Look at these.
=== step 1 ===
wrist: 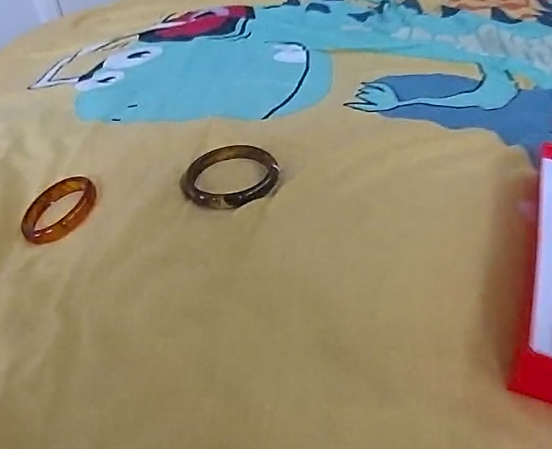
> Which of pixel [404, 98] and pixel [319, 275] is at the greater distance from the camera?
pixel [404, 98]
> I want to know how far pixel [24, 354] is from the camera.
around 28.7 centimetres
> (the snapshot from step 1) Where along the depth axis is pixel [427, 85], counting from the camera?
around 51.3 centimetres
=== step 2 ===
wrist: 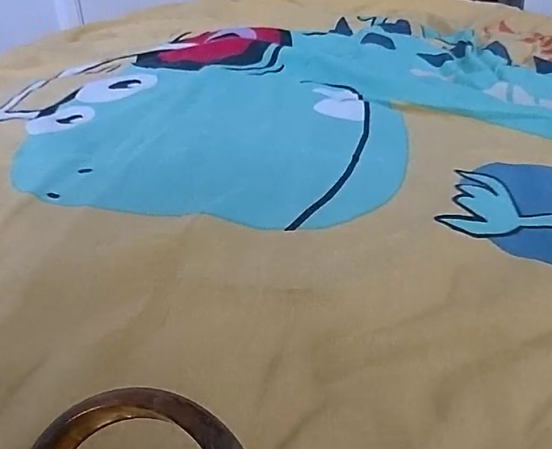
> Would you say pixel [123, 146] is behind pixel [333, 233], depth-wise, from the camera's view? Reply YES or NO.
YES
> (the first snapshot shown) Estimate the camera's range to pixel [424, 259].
around 31.0 centimetres
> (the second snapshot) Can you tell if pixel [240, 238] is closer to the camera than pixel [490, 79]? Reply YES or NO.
YES
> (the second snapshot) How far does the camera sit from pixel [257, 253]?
around 24.7 centimetres
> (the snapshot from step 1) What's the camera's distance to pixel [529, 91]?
around 50.0 centimetres
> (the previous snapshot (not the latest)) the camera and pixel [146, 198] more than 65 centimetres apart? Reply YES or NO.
NO
